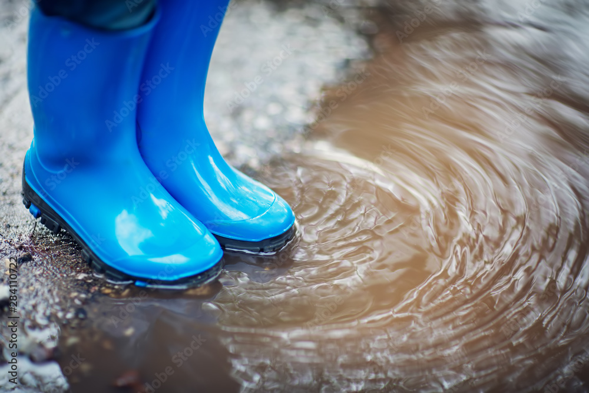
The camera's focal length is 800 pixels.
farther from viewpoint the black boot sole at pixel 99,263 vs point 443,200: Point 443,200
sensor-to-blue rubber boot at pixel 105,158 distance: 64 cm
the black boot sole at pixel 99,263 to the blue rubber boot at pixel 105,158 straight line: 9 cm
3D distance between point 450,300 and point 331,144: 26 cm
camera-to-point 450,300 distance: 65 cm
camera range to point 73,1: 56 cm
